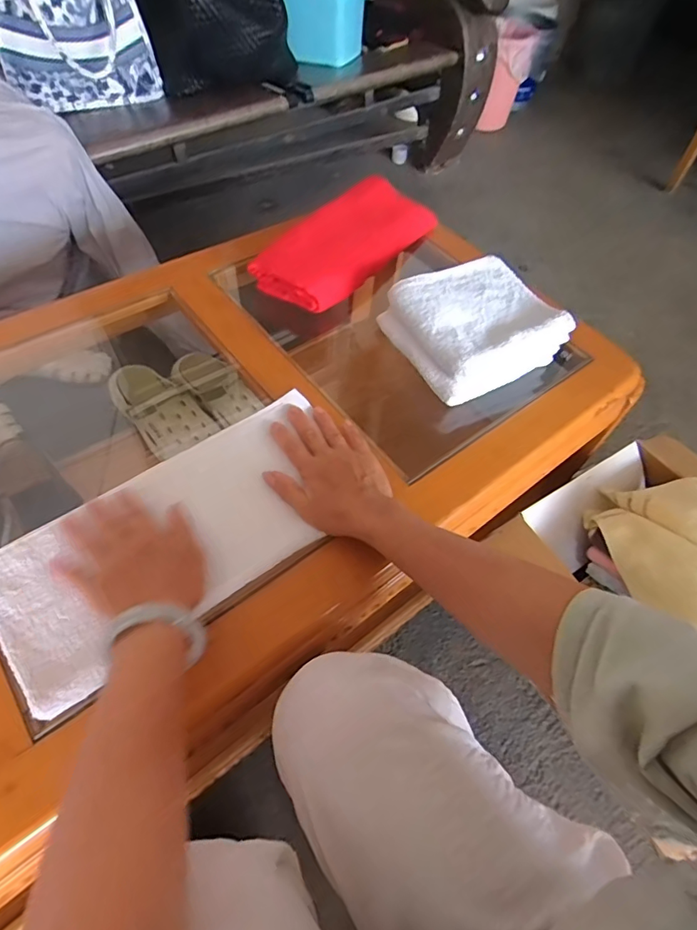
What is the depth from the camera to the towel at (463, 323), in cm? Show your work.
Opposite edges: (416, 274), (509, 383)
True size across the view ~ 18.5 cm
Apparent size = sqrt((509 - 416)**2 + (383 - 274)**2) = 143 px
Focal length ~ 490 px
Distance from the camera = focal length * true size / apparent size = 490 * 18.5 / 143 = 63.4 cm
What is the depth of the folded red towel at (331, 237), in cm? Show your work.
Opposite edges: (274, 299), (404, 195)
True size across the view ~ 25.1 cm
Apparent size = sqrt((404 - 274)**2 + (299 - 195)**2) = 166 px
Distance from the camera = focal length * true size / apparent size = 490 * 25.1 / 166 = 74.1 cm
